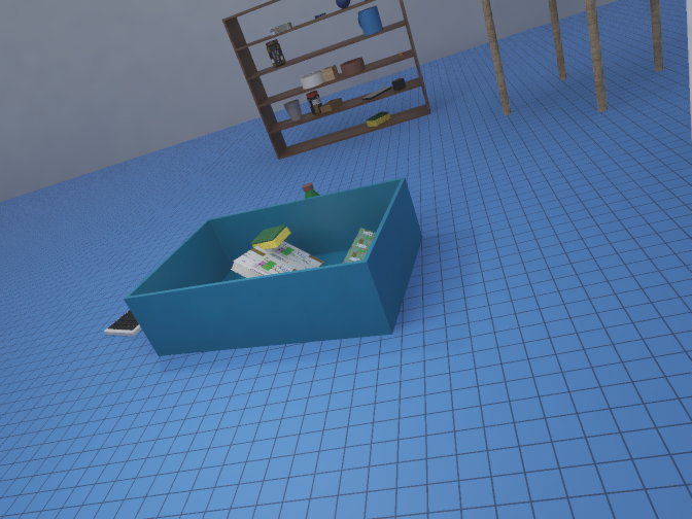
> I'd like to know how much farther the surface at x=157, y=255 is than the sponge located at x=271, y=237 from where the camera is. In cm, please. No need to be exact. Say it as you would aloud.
Sixty-seven centimetres.
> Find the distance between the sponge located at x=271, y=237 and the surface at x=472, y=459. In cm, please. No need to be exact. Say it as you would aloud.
Seventy-three centimetres.
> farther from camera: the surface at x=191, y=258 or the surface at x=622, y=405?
The surface at x=191, y=258.
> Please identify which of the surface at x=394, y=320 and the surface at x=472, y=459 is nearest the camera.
The surface at x=472, y=459.
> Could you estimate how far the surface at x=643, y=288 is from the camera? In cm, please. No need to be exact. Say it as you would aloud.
Ninety-three centimetres.
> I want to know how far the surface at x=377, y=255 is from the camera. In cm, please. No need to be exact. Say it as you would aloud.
One hundred four centimetres.
